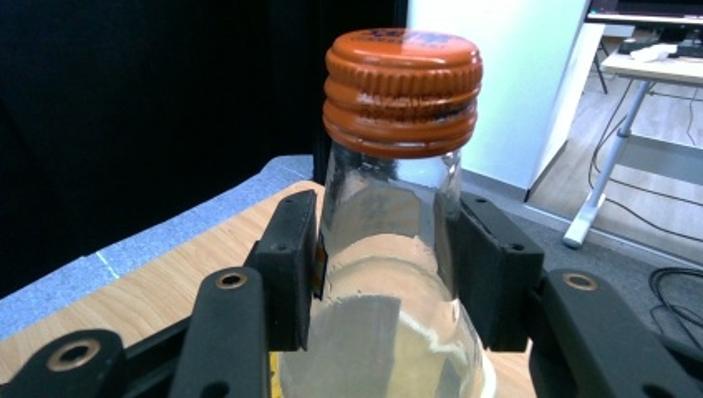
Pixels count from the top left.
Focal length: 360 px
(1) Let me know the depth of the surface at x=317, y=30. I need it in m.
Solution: 1.42 m
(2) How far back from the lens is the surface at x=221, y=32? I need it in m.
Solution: 1.25 m
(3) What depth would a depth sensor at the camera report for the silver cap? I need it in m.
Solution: not in the image
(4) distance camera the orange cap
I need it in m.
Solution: 0.06 m
